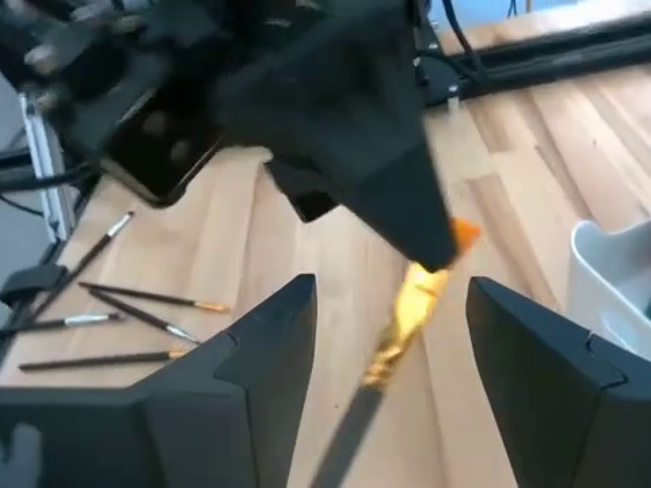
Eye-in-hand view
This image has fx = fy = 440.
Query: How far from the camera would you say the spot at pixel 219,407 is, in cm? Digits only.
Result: 5.3
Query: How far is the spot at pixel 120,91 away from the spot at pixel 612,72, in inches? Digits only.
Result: 19.7
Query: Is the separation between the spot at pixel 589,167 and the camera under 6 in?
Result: no
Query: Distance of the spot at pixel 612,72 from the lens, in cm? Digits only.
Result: 44.7
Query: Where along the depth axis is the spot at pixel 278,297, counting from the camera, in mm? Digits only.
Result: 91
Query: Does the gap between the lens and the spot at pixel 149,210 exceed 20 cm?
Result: yes
